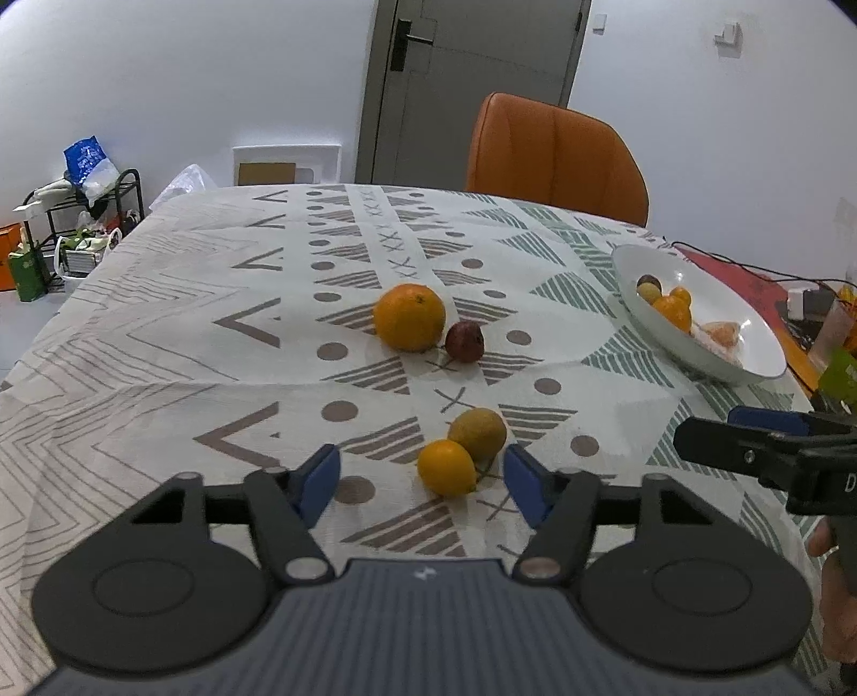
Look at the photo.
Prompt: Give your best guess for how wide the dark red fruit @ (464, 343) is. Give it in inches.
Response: I'd put it at 0.9 in.

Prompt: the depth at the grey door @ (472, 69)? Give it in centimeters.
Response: The grey door @ (472, 69) sits about 130.6 cm away.

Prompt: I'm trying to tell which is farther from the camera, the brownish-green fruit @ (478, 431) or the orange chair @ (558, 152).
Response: The orange chair, I'd say.

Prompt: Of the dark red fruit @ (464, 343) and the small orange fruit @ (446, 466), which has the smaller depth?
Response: Pretty sure it's the small orange fruit.

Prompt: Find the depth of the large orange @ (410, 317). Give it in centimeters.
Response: 22.0 cm, roughly.

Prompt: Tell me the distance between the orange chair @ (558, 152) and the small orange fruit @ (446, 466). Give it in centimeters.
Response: Best guess: 80.9 cm.

